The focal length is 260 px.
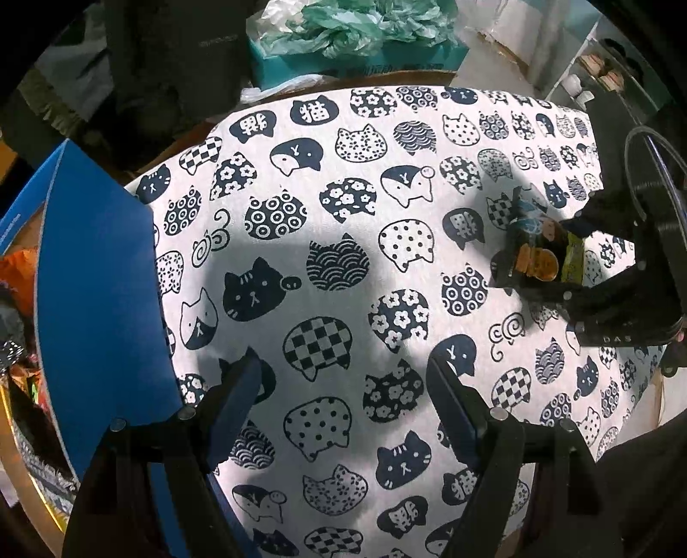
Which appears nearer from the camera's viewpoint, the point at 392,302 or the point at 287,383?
the point at 287,383

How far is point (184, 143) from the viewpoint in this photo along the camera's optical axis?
469mm

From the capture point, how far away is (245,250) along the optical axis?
153 mm

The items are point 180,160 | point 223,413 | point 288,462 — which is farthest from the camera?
point 180,160

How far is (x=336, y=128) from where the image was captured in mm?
181

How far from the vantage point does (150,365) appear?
124 mm

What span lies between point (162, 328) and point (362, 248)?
151 mm

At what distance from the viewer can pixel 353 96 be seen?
18.0 centimetres

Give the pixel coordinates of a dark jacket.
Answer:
(171, 56)

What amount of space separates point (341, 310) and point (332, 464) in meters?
0.094

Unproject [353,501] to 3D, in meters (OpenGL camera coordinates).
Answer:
(0.007, -0.133, -0.126)

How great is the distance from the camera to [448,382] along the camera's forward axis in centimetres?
9.2

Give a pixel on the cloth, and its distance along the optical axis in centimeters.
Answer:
(343, 214), 17.1 centimeters

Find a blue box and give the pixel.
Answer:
(99,279)

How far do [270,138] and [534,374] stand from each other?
0.910 feet

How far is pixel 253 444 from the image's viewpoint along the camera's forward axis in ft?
0.442

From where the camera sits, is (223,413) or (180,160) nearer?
(223,413)

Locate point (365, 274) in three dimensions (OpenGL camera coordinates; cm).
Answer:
(1.5, 0.9, -16.5)

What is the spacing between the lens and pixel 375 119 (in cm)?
18.5

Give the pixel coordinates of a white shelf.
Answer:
(601, 72)

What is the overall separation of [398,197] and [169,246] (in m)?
0.177
